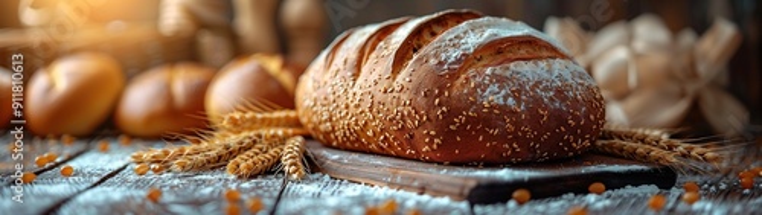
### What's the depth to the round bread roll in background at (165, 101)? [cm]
140.5cm

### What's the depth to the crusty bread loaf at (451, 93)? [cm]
96.2cm

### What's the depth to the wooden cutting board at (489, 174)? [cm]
90.9cm

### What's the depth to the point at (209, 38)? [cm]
164.0cm

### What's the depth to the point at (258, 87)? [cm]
132.8cm

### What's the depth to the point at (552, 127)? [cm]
96.7cm

